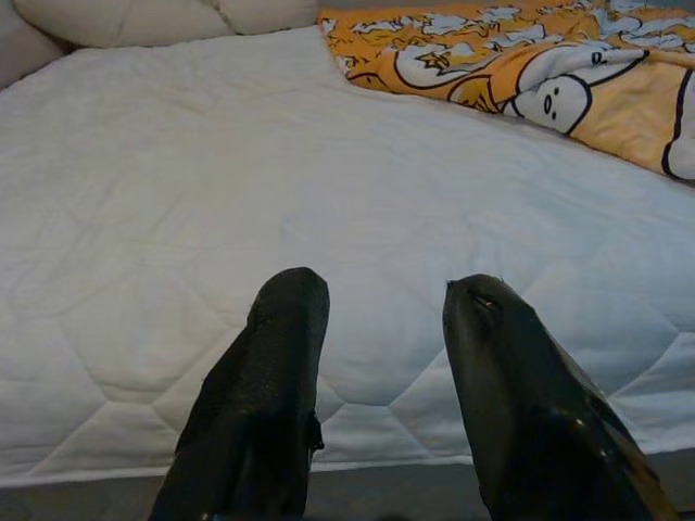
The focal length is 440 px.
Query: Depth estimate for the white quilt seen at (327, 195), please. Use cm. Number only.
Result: 50.3
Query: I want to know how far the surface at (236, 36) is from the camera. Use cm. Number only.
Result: 118.9
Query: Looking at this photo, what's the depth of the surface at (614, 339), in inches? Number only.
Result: 14.4
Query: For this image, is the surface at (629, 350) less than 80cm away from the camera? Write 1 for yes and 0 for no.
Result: 1
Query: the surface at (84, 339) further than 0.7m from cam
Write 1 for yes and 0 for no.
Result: 0
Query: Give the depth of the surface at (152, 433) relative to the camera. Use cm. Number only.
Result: 34.7
